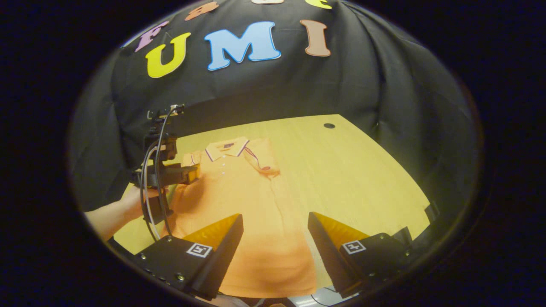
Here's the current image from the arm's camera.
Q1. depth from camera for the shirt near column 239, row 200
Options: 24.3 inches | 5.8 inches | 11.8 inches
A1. 11.8 inches

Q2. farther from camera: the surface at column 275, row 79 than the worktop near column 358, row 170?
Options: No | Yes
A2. Yes

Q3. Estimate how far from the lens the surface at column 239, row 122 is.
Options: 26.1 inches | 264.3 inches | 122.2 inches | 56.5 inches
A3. 26.1 inches

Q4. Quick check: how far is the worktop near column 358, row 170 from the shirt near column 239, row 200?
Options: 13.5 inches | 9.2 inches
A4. 13.5 inches

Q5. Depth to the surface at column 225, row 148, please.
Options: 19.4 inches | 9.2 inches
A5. 19.4 inches

